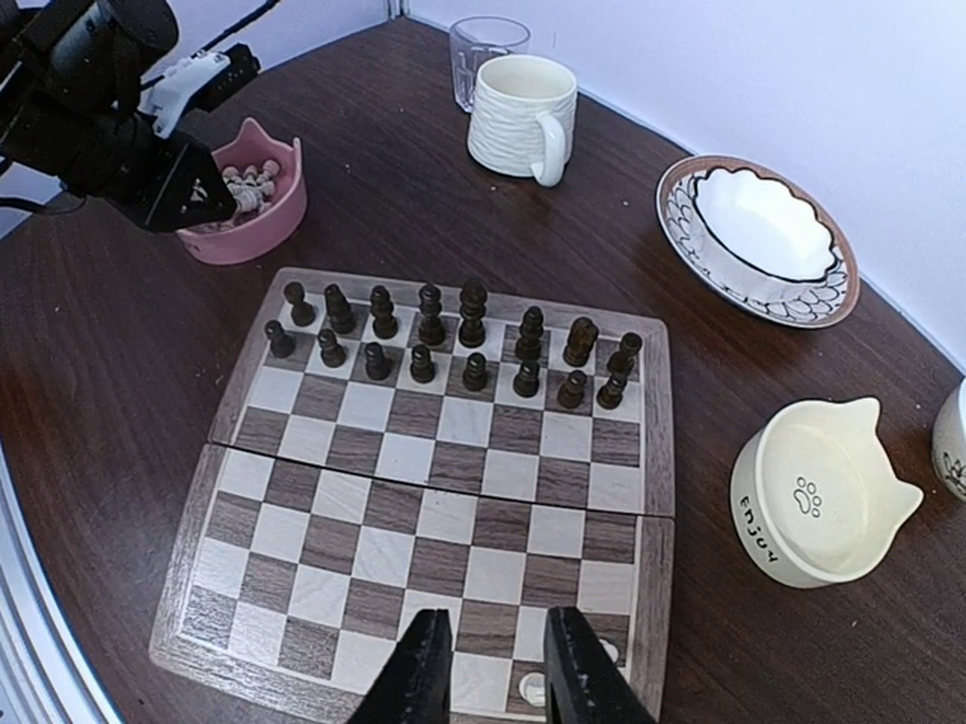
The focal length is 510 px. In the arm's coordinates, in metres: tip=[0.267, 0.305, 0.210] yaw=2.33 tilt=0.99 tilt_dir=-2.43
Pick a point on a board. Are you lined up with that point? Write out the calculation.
Board: at (356, 504)
Spot straight below the gripper: (480, 645)
Offset right in the image ≈ -0.069 m
Offset up in the image ≈ 0.077 m
Image right, in the arm's axes = (cos(yaw), sin(yaw)) = (cos(2.33), sin(2.33)) = (-0.688, 0.725)
Image up, in the arm's axes = (-sin(yaw), cos(yaw)) = (-0.725, -0.688)
Move = offset right × image right + offset up × image up = -0.069 × (-0.688, 0.725) + 0.077 × (-0.725, -0.688) = (-0.008, -0.103) m
Target = tip + move = (0.267, 0.305) + (-0.008, -0.103) = (0.259, 0.202) m
Length of the move = √((-0.008)² + (-0.103)²) = 0.103 m
Lined up (within 0.02 m)? 0.103 ≥ 0.02, so no
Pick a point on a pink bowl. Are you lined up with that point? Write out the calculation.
Pink bowl: at (236, 245)
Spot straight below the gripper: (480, 645)
Offset right in the image ≈ -0.195 m
Offset up in the image ≈ 0.275 m
Image right, in the arm's axes = (cos(yaw), sin(yaw)) = (cos(2.33), sin(2.33)) = (-0.688, 0.725)
Image up, in the arm's axes = (-sin(yaw), cos(yaw)) = (-0.725, -0.688)
Move = offset right × image right + offset up × image up = -0.195 × (-0.688, 0.725) + 0.275 × (-0.725, -0.688) = (-0.065, -0.331) m
Target = tip + move = (0.267, 0.305) + (-0.065, -0.331) = (0.202, -0.026) m
Length of the move = √((-0.065)² + (-0.331)²) = 0.337 m
Lined up (within 0.02 m)? 0.337 ≥ 0.02, so no
